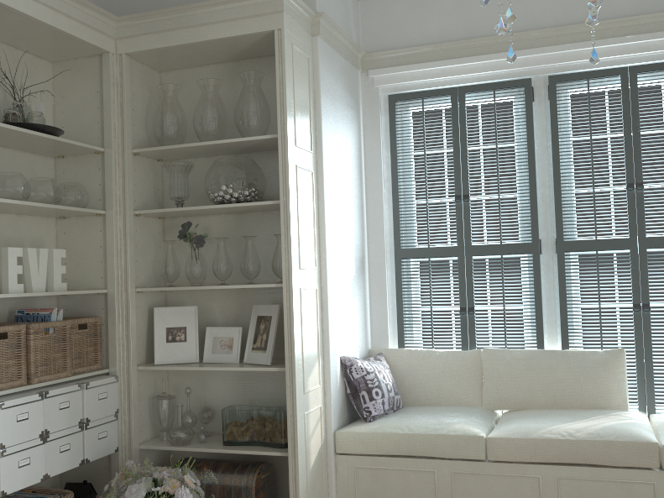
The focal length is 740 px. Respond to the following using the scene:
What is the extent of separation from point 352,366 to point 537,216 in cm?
138

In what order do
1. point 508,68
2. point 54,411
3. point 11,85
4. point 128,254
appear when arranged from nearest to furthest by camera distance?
point 54,411
point 11,85
point 128,254
point 508,68

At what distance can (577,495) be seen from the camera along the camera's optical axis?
139 inches

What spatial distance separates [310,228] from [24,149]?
149 cm

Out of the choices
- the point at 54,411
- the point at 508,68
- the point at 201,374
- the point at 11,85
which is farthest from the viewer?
the point at 508,68

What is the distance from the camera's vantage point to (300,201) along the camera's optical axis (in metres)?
3.70

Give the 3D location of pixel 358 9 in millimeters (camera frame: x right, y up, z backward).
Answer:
(165, 1519, -4720)

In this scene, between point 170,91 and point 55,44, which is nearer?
point 55,44

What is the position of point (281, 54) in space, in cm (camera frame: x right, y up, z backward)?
(-25, 95, -361)

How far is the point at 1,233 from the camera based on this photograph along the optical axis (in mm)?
3595

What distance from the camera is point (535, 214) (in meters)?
4.34

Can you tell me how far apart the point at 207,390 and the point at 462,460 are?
1.42 m

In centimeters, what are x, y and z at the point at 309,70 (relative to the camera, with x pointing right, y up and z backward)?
(-12, 93, -390)

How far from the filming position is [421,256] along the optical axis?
4.54 m

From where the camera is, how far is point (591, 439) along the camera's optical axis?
11.5 feet

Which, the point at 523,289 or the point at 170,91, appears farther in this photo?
the point at 523,289

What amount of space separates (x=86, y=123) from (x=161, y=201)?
1.95ft

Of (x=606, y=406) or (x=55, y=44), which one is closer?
(x=55, y=44)

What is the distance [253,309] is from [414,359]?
112cm

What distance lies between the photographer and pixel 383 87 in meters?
4.69

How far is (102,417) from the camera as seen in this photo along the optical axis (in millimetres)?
3628

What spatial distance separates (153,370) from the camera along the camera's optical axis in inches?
160

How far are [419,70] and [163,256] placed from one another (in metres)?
1.93
